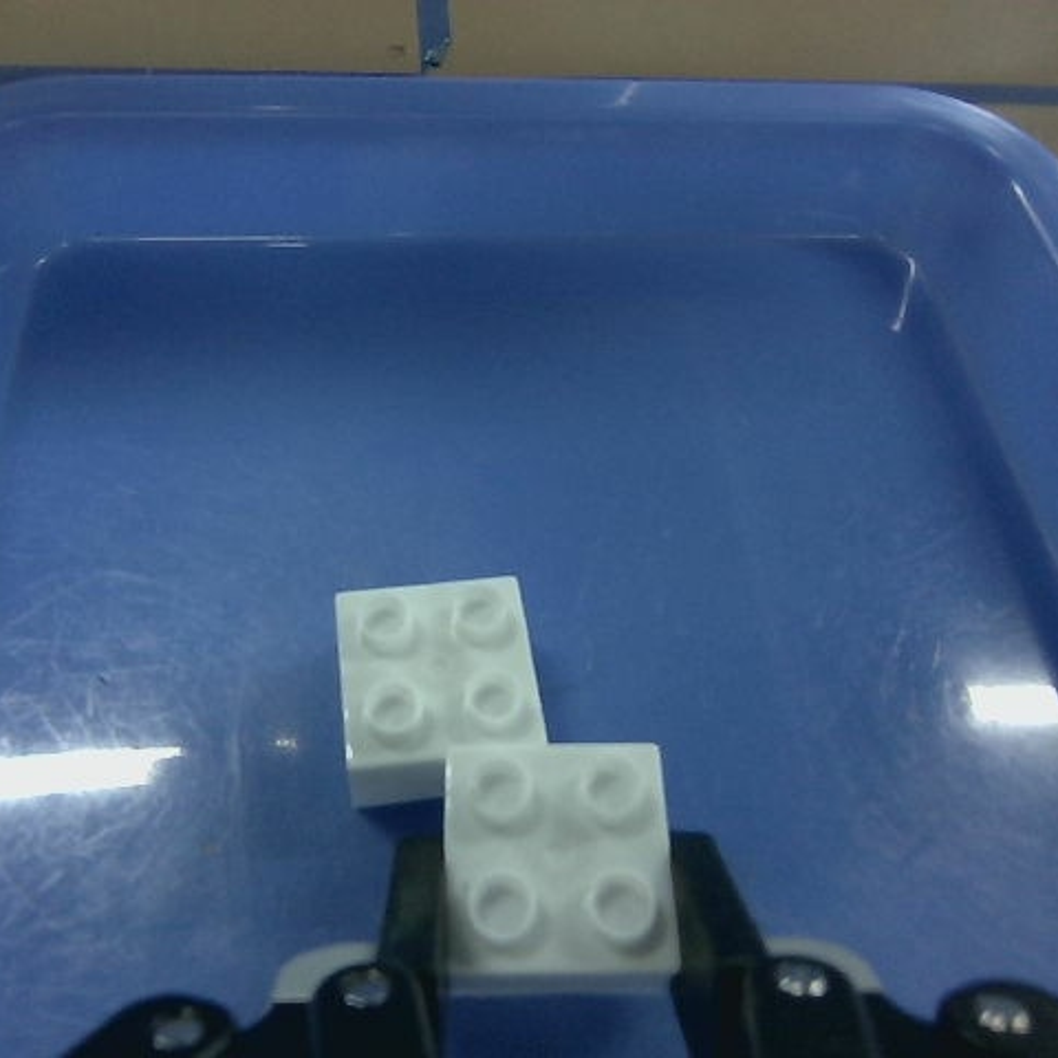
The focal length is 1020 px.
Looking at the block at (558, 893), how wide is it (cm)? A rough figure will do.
3
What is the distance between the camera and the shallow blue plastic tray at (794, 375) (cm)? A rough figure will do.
24
